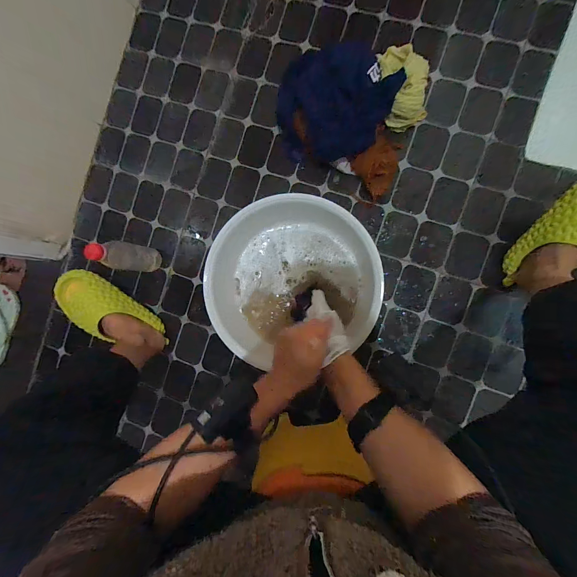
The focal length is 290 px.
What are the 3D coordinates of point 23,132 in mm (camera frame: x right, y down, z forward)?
(-576, -340, 633)

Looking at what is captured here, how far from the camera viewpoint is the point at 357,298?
1.924 feet

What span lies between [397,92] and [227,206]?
41.4cm

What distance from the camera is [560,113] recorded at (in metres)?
0.778

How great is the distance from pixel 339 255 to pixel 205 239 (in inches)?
12.60

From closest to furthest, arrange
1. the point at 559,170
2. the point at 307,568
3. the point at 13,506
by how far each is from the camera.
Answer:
the point at 307,568 → the point at 559,170 → the point at 13,506

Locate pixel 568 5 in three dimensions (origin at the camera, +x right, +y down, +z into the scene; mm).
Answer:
(549, -556, 561)

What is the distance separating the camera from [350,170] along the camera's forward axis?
2.049 ft

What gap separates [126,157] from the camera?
718 millimetres

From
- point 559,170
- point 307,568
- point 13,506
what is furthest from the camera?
point 13,506

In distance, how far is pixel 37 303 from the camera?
0.776 meters

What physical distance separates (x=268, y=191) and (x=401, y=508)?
608mm

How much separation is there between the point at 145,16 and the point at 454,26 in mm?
715

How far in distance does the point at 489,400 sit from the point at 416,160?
0.517 meters

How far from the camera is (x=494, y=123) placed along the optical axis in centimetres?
58.9

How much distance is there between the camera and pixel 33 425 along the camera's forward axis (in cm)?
74.3

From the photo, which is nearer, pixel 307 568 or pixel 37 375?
pixel 307 568

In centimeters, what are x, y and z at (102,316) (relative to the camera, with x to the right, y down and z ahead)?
(-39.8, 5.9, 62.4)

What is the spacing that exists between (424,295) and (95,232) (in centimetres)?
80.2

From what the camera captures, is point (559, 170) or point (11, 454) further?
point (11, 454)

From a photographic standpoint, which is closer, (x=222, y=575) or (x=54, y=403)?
(x=222, y=575)

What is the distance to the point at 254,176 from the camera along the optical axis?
2.212 ft

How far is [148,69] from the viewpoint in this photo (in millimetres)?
698
